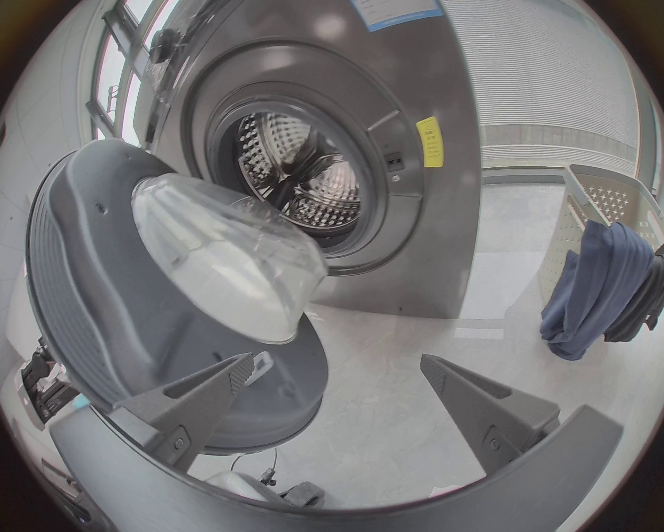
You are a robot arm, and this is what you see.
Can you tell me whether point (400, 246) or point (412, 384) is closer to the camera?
Point (400, 246)
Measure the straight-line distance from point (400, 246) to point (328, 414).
0.509 m
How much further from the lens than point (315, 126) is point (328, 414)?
0.256 m
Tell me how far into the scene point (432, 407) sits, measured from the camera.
0.339 m
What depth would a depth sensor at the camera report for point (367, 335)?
0.552 m
